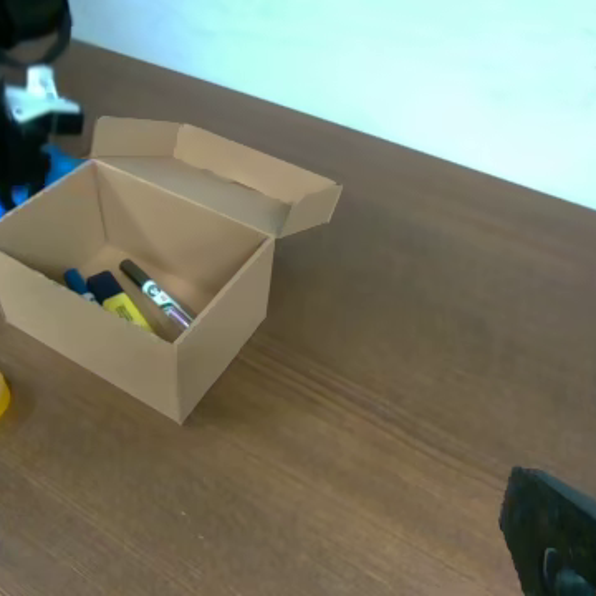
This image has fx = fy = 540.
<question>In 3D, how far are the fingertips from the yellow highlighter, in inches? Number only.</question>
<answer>16.9</answer>
